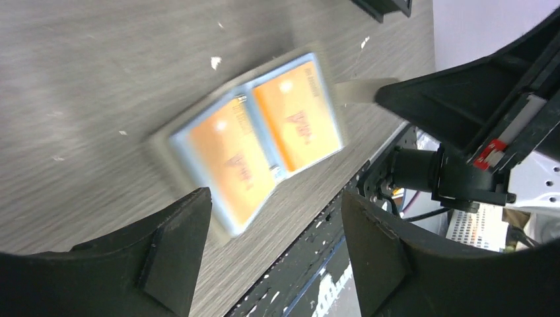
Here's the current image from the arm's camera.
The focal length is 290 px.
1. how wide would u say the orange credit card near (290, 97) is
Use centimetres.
5.2
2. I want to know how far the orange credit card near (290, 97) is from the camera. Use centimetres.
22.1
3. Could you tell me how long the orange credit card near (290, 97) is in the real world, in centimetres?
7.9
